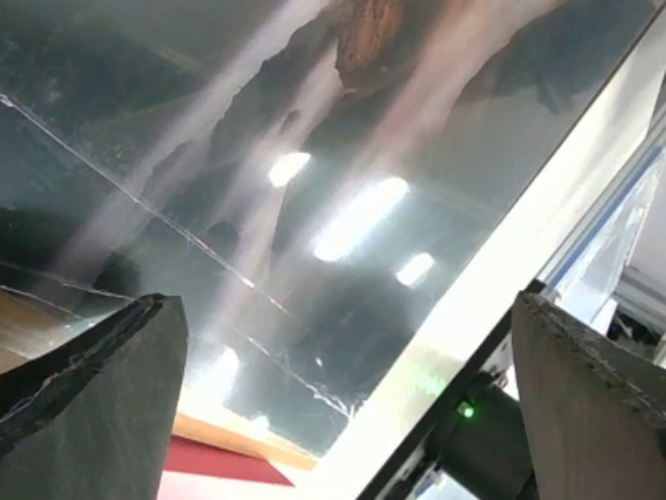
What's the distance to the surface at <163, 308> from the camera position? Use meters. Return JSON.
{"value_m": 0.135}
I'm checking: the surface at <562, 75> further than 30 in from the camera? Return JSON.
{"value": false}
